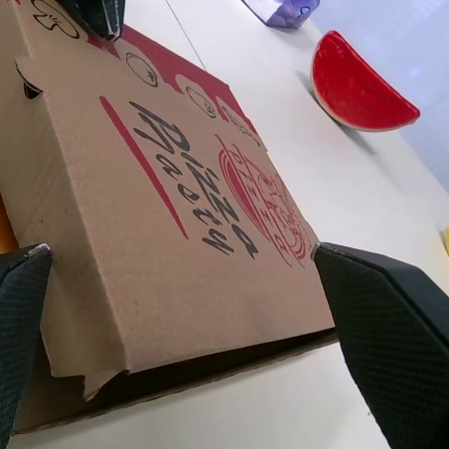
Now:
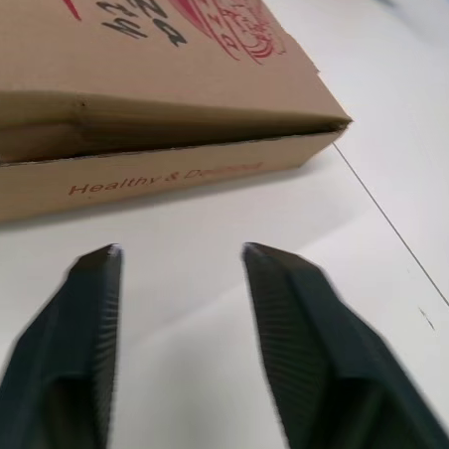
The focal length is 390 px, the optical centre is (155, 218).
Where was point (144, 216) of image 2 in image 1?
[177, 404]
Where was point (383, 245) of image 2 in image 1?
hidden
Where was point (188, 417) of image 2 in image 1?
out of view
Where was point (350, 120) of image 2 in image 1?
hidden
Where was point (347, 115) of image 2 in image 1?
hidden
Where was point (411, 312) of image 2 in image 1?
out of view
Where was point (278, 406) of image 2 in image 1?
on the gripper
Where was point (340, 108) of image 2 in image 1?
hidden
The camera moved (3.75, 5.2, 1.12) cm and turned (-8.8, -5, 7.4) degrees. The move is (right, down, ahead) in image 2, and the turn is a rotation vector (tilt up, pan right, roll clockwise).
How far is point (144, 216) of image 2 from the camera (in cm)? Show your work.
Same point in image 1: (177, 404)
Lens distortion: small
Corrected for the turn = (177, 404) rotated by (8.8, 5, -7.4) degrees = (228, 330)
Disparity in y = 330 - 216 = 114 px
Pixels from centre = 330 - 218 = 112 px
Depth = (focal length · move down - pixels from centre · move ahead) / disparity = (390 · 5.2 - 112 · 1.12) / 114 = (2028 - 125.44) / 114 = 1902.56 / 114 = 16.7 cm
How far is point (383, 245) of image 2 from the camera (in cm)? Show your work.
Same point in image 1: hidden, so can't triangulate
Estimated depth ≈ 21.7 cm
